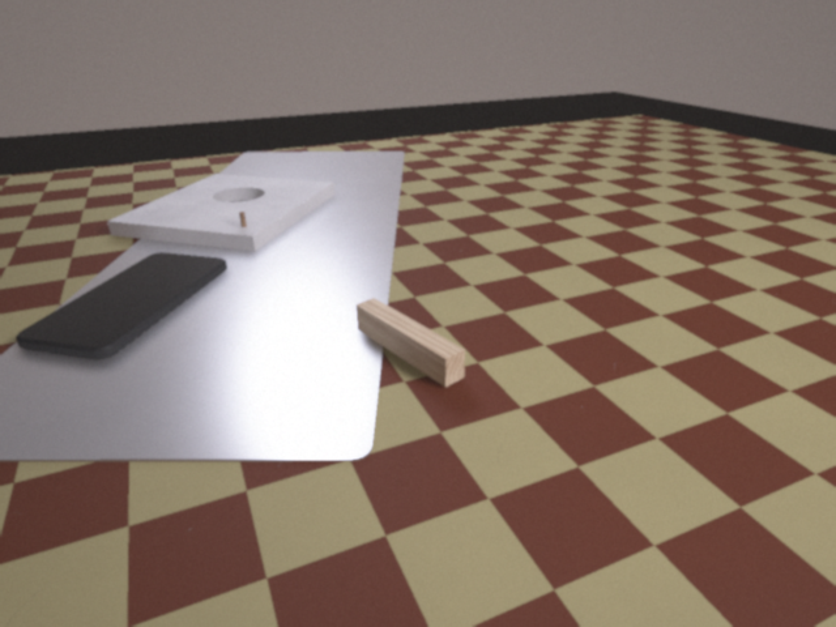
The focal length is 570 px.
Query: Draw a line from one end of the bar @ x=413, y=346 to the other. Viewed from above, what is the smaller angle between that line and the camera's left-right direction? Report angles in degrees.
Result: 50 deg
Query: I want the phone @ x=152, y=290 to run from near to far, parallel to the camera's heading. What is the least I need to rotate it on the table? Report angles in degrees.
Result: 14 deg
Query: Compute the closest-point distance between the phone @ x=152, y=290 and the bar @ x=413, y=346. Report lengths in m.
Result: 0.133 meters
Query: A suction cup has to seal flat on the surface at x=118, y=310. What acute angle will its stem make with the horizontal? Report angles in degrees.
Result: 90 deg
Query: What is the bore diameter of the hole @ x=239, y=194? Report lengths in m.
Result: 0.053 meters
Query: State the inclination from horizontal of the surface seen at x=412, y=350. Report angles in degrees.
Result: 90 deg
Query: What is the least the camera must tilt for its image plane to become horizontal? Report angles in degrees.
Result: 61 deg
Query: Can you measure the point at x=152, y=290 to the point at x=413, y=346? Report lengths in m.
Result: 0.207 meters
